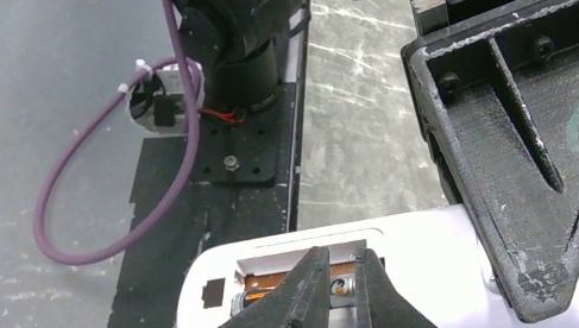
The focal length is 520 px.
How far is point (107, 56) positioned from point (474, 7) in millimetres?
440

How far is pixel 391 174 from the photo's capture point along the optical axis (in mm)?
425

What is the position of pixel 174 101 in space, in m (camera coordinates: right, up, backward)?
(-0.099, 0.054, -0.476)

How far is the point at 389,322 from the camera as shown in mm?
87

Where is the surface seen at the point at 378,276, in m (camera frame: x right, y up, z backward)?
(0.020, -0.026, -0.115)

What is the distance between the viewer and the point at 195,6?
36.1 cm

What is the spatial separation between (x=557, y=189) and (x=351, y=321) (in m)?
0.068

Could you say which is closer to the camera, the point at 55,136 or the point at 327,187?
the point at 327,187

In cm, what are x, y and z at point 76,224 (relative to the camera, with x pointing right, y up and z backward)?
(-16.2, -4.7, -42.0)

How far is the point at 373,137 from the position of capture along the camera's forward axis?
17.72 inches

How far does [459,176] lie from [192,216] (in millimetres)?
302

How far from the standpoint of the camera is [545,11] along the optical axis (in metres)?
0.143

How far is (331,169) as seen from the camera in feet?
1.426

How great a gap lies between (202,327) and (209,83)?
0.991 ft

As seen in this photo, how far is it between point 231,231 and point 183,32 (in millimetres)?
149

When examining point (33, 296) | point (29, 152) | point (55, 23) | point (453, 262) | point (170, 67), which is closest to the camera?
point (453, 262)

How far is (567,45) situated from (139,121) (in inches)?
15.17

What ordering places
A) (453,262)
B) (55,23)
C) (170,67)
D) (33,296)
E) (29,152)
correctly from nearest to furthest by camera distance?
(453,262) < (33,296) < (29,152) < (170,67) < (55,23)

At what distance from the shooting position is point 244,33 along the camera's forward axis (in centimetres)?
36.1

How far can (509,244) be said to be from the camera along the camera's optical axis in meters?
0.127

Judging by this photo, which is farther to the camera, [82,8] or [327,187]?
[82,8]

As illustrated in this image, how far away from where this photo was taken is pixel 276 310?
96 mm

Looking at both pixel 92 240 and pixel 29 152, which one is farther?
pixel 29 152
